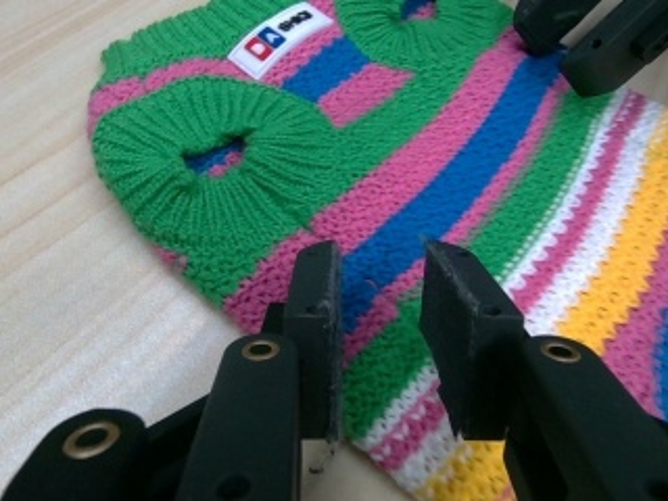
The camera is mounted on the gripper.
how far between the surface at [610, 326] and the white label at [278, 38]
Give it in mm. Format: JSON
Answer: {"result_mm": 134}
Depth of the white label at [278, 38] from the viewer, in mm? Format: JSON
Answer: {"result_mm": 151}
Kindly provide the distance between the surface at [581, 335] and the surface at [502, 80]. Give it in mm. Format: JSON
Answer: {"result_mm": 90}
